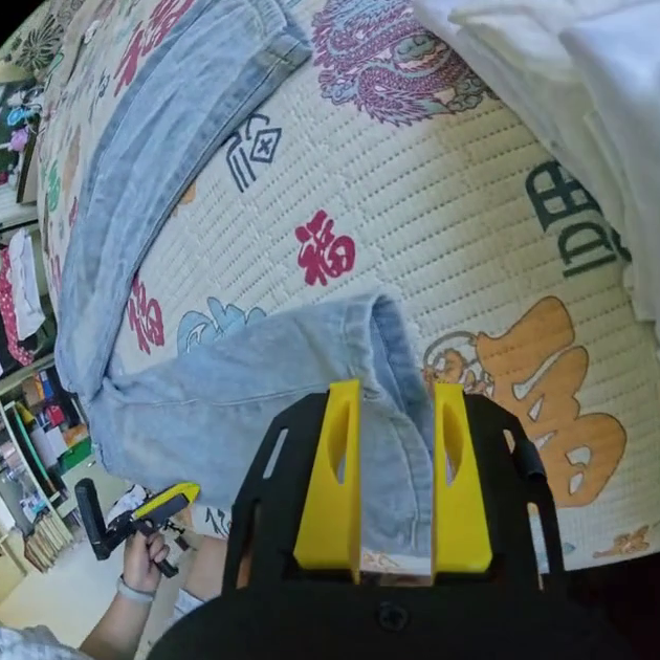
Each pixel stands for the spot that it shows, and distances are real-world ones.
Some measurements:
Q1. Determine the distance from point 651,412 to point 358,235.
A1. 0.230 m

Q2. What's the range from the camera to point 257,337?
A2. 0.261 m

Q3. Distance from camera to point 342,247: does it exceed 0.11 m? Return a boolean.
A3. true

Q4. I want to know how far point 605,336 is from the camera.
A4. 0.124 m

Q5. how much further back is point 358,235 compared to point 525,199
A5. 0.054 m

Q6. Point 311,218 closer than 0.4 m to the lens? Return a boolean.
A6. true

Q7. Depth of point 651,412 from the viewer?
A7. 0.108 m

